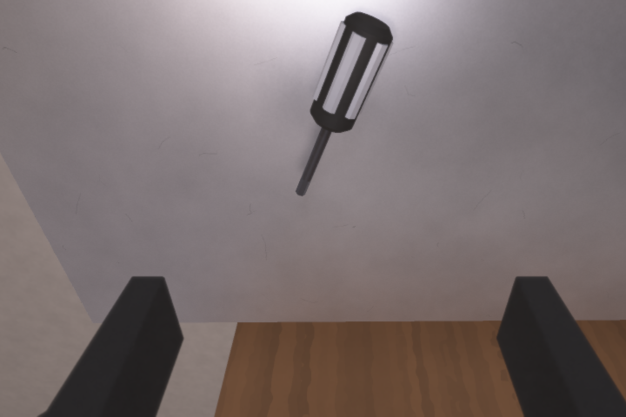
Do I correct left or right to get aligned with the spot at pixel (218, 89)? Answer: In the photo, the spot at pixel (218, 89) is found to the left of the gripper.
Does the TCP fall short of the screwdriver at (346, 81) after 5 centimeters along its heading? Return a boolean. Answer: True
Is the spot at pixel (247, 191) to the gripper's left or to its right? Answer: From the hand's current position, the spot at pixel (247, 191) is to the left.
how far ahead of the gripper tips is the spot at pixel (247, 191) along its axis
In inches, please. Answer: In the pointing direction, the distance still to close between the jaws and the spot at pixel (247, 191) is 5.1 inches.
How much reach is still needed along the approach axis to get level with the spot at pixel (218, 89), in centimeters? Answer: Depth-wise, along the approach, the spot at pixel (218, 89) lies in front of the fingers by 13.0 centimeters.
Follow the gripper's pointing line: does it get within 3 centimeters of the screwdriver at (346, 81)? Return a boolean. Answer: True
